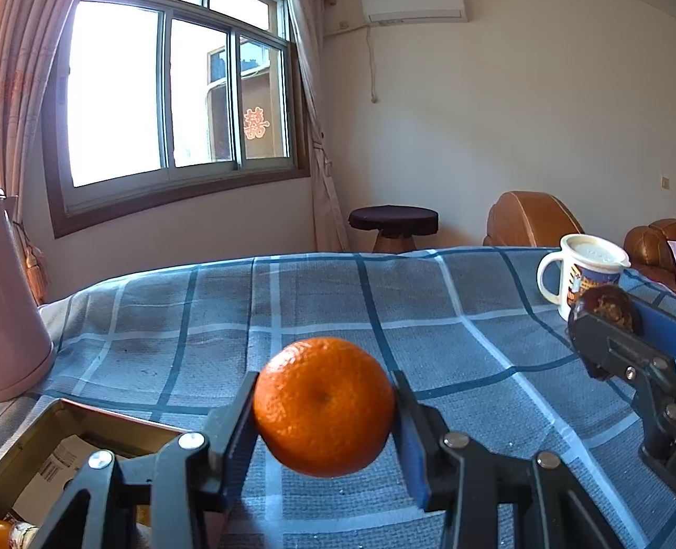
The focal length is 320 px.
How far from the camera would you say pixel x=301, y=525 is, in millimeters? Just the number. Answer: 132
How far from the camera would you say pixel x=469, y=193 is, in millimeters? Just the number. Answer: 2211
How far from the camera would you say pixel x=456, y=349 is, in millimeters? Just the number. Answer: 293
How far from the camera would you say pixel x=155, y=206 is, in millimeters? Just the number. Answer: 1146
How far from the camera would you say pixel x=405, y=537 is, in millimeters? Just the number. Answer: 124
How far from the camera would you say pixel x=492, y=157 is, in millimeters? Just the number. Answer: 2052
